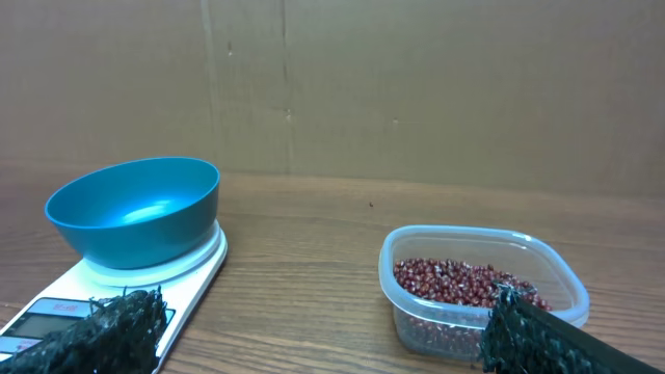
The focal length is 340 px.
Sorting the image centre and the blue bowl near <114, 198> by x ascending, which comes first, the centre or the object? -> the object
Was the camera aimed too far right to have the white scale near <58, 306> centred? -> yes
